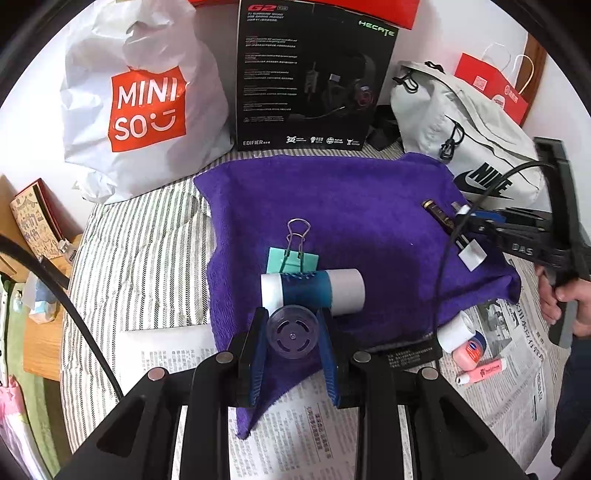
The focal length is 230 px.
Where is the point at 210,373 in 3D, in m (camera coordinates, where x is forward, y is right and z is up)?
(0.066, -0.027, -0.040)

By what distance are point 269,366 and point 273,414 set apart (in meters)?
0.039

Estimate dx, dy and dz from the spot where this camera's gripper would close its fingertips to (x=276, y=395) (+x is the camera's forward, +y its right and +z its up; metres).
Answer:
(0.013, -0.011, -0.067)

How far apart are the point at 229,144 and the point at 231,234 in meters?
0.185

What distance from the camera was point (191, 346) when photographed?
0.514 feet

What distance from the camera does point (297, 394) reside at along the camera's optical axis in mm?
148

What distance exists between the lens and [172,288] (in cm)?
18.6

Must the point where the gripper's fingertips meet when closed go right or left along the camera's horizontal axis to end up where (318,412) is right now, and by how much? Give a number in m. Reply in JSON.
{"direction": "right", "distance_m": 0.020}

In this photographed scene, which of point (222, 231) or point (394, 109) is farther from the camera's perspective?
point (394, 109)

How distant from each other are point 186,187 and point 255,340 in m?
0.242

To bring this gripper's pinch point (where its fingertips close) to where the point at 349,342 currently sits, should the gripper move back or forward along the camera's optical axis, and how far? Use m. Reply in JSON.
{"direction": "back", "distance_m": 0.043}

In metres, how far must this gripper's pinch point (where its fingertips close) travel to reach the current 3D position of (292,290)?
0.026

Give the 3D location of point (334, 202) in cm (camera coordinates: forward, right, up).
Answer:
(25.6, 5.0, 6.3)

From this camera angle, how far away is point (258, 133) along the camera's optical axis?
0.289 m

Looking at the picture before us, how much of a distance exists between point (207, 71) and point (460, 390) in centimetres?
40.3

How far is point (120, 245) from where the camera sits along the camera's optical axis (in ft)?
0.666

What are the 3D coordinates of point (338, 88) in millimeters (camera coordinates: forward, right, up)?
(245, 64, 232)

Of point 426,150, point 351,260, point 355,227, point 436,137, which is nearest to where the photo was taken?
point 351,260

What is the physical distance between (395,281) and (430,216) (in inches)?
5.25

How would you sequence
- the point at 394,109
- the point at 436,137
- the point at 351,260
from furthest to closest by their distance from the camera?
1. the point at 394,109
2. the point at 436,137
3. the point at 351,260

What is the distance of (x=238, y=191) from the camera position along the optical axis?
0.724 feet

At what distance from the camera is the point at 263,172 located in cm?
24.0

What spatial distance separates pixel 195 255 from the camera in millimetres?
207

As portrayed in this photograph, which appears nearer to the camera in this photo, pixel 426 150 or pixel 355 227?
pixel 355 227

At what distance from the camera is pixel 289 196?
25.0 centimetres

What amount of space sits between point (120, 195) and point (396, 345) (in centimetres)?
35.4

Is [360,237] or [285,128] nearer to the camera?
[360,237]
